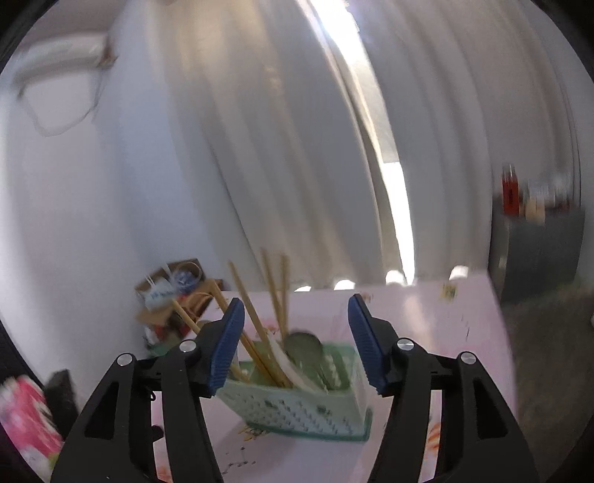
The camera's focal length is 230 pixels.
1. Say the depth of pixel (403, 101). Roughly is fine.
The depth is 74 cm.
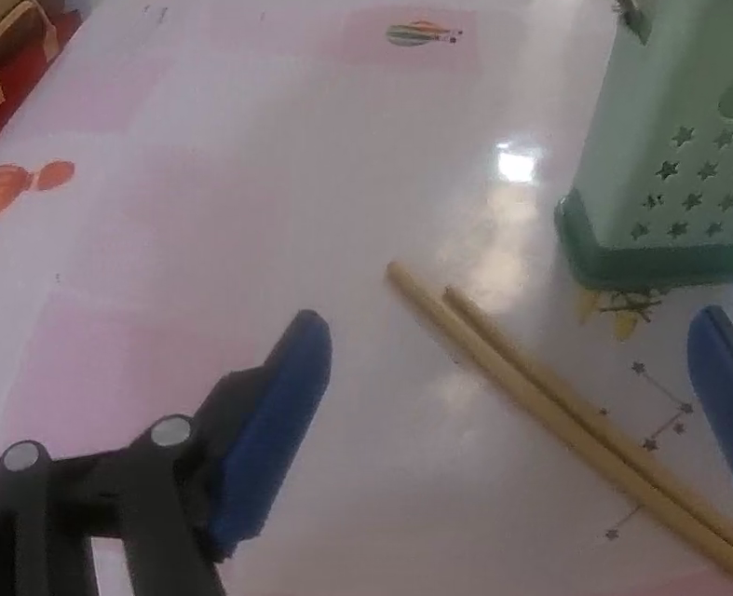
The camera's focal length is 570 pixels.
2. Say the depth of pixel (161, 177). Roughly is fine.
The depth is 26 cm.
